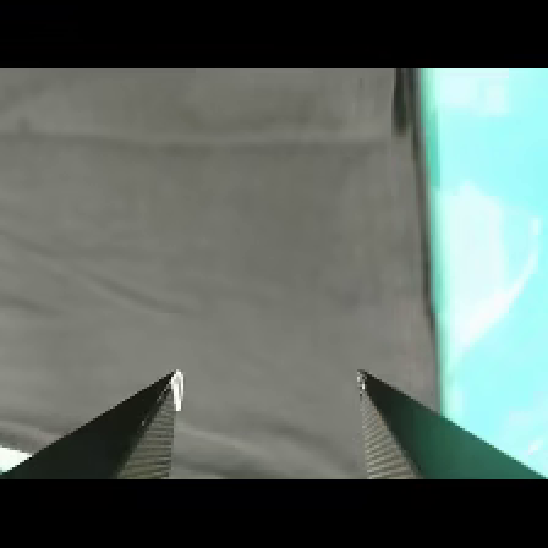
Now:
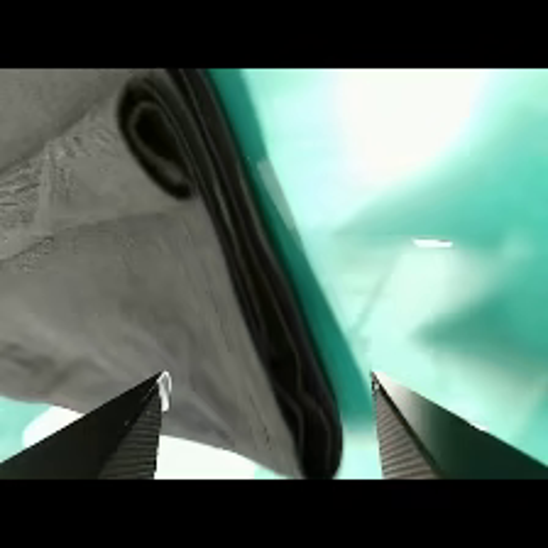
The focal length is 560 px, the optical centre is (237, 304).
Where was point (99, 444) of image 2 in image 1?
on the gripper
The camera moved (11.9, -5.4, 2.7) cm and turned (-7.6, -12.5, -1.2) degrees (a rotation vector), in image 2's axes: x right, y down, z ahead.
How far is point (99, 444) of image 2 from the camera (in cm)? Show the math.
Same point in image 1: it moves with the camera, so can't triangulate
Depth by eye ≈ 11.9 cm
